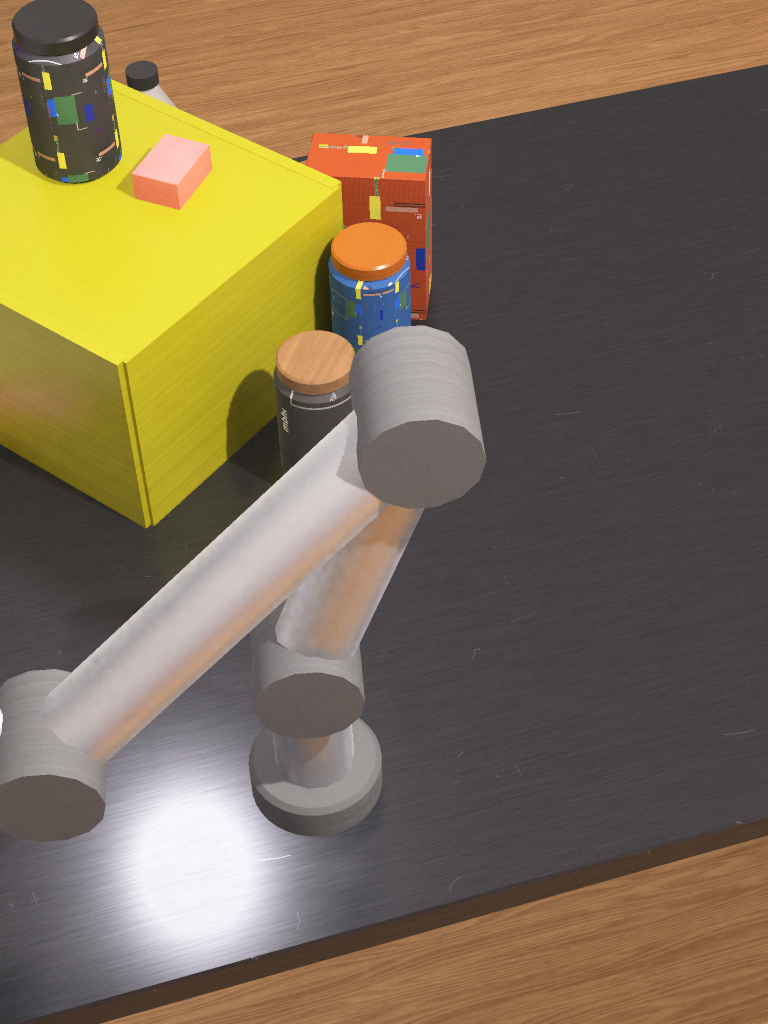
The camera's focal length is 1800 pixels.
(1) How far from the camera would you say the jar at (x=66, y=90) is (feet)?
Solution: 4.8
(2) Which one is closer up, the spot at (x=663, y=543) or the spot at (x=261, y=141)?
Solution: spot at (x=663, y=543)
(3) Please determine how far apart the block at (x=172, y=171) and the jar at (x=66, y=90) are. (in feet)
Solution: 0.4
